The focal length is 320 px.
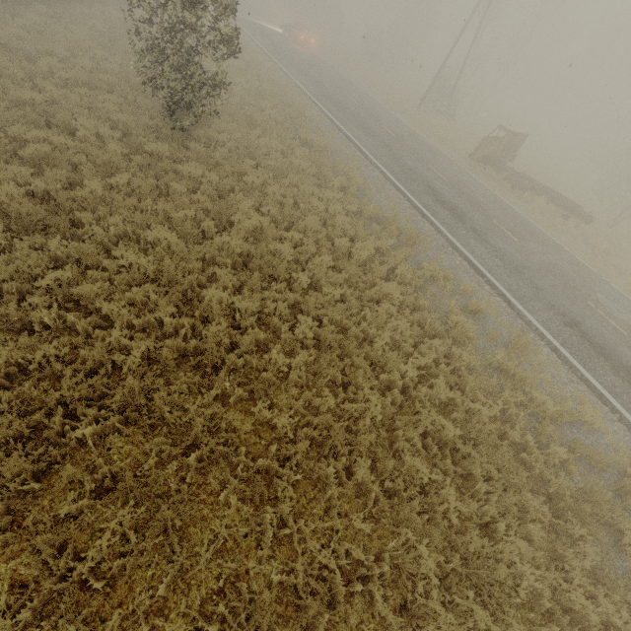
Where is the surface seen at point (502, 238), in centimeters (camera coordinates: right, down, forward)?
(770, -319, 1301)

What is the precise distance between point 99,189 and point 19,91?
5.23 m

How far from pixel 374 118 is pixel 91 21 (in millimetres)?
15691

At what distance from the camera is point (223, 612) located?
3703 mm

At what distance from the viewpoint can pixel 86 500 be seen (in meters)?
3.87

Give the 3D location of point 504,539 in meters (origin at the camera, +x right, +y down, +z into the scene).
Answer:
(3.00, 3.56, 5.01)

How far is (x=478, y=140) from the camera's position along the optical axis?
25266mm

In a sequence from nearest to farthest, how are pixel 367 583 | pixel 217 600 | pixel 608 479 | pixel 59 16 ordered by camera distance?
pixel 217 600 → pixel 367 583 → pixel 608 479 → pixel 59 16

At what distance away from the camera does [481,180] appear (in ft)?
61.5

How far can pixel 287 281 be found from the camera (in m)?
8.07

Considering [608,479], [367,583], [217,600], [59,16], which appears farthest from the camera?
[59,16]

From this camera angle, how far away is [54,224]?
6.91 meters

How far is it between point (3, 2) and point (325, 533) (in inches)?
902

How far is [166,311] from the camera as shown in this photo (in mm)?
5742

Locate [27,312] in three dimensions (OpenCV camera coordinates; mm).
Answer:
(-4988, -60, 5457)

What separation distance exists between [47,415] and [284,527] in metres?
3.80

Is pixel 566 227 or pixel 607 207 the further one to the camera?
pixel 607 207

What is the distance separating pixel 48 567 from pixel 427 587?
15.1 feet

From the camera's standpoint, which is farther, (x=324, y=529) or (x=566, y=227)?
(x=566, y=227)

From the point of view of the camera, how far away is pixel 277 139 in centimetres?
1329

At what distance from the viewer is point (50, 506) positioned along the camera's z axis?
13.0ft

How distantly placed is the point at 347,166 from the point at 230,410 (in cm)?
1147
